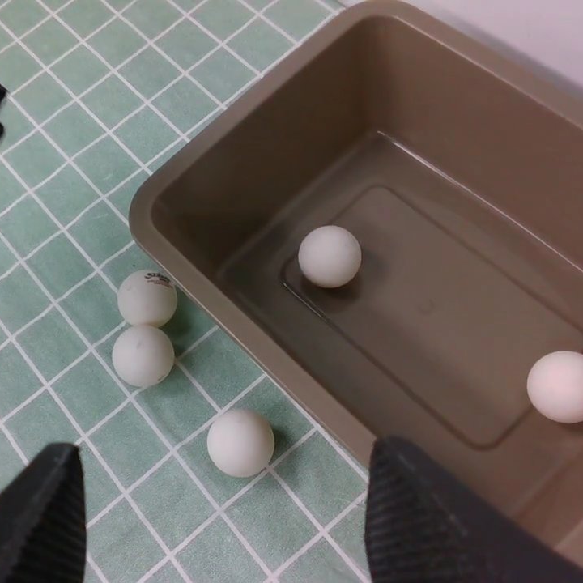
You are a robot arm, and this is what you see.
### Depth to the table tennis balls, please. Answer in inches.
18.5 inches

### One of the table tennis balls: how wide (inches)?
1.6 inches

